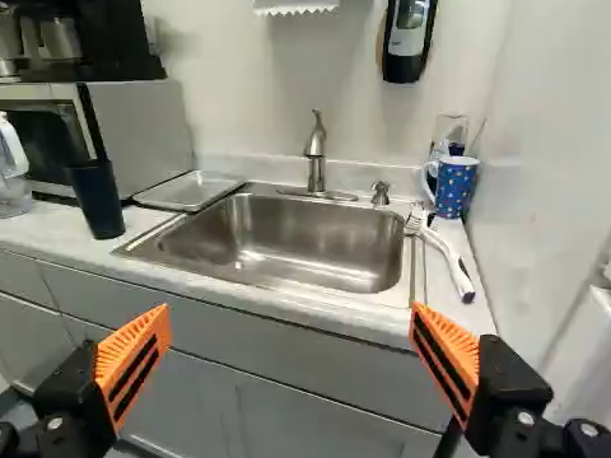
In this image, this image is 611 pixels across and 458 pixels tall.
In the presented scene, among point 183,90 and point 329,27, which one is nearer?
point 329,27

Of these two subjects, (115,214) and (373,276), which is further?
(373,276)

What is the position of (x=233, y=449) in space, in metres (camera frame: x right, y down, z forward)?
(-0.183, 0.563, 0.729)

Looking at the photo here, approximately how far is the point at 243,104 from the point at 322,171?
35.4 cm

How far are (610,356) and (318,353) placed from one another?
357 mm

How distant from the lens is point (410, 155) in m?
0.906

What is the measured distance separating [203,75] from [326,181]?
53.4 cm

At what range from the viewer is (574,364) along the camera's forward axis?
0.833 feet

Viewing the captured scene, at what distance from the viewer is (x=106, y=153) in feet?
2.394

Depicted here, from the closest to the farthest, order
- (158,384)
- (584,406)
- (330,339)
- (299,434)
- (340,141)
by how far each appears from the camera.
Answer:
1. (584,406)
2. (330,339)
3. (299,434)
4. (158,384)
5. (340,141)

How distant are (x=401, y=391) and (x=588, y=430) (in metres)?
0.425

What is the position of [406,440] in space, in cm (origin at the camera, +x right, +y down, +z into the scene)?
(17.8, 37.4, 52.3)

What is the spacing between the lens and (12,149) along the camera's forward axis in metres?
0.663

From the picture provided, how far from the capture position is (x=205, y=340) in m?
0.571

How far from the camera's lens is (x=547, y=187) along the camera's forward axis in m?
0.369

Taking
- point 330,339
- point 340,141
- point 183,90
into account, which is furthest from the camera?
point 183,90

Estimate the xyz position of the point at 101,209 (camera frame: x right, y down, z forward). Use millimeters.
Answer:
(-438, -42, 620)

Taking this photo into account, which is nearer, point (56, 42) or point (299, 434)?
point (299, 434)

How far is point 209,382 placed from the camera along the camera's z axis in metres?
0.633

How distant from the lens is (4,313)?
32.02 inches

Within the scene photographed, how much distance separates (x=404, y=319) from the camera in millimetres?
448

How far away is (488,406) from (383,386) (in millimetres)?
421

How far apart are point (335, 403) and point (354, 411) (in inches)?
1.39
